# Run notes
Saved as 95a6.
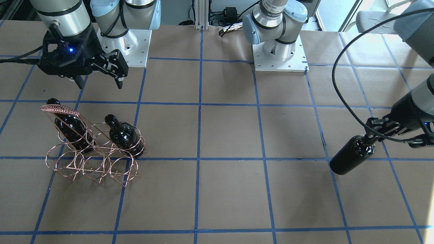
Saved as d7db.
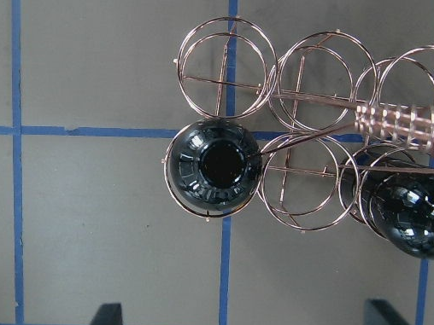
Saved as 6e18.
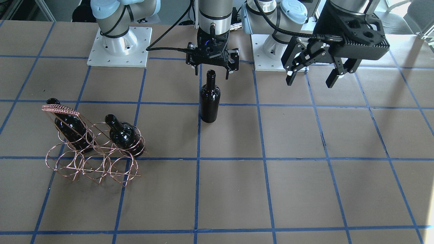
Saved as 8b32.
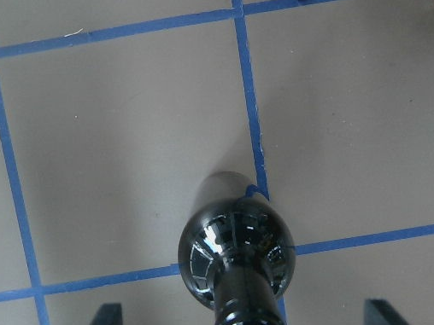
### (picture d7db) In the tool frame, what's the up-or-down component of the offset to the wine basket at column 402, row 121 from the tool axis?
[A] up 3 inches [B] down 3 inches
A

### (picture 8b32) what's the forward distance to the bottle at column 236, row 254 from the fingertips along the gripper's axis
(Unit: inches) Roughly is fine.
2 inches

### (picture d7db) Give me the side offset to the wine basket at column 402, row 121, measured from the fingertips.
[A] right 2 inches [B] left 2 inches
A

